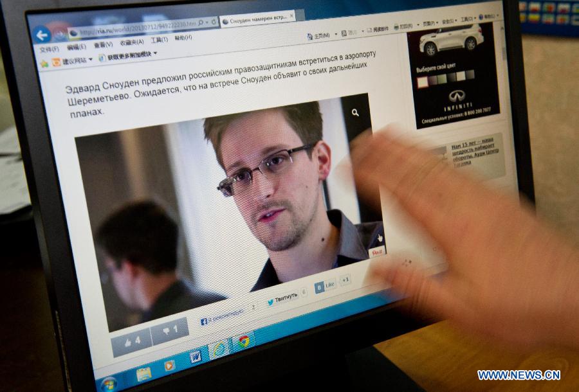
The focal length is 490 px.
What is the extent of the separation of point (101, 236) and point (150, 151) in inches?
3.1

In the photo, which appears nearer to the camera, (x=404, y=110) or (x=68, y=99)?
(x=68, y=99)

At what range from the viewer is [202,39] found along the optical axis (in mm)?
421

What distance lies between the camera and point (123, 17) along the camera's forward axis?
1.31ft

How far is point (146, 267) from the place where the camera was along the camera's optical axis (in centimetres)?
41

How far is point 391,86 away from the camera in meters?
0.50

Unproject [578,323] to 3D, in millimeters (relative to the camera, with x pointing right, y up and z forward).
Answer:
(209, -92, 357)

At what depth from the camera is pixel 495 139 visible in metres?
0.56

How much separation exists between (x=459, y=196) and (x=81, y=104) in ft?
0.99

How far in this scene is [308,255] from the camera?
475 millimetres

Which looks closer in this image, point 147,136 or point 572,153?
point 147,136

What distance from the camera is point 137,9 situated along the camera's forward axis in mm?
403

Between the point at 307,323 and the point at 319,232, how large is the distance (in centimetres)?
9

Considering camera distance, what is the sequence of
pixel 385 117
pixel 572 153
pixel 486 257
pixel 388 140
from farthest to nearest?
pixel 572 153, pixel 385 117, pixel 388 140, pixel 486 257

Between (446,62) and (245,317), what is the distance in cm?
34

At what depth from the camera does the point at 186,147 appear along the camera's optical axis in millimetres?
419

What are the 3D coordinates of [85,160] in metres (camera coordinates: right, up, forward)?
(-0.16, 0.03, 0.39)

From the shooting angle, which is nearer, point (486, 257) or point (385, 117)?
point (486, 257)

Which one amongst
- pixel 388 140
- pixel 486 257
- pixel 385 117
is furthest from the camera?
pixel 385 117

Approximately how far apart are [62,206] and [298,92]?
0.23m

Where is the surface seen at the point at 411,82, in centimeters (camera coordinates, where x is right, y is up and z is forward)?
(13, 12, 51)

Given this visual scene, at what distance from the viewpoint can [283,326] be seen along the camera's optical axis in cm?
47

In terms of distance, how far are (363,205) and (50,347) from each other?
45 centimetres
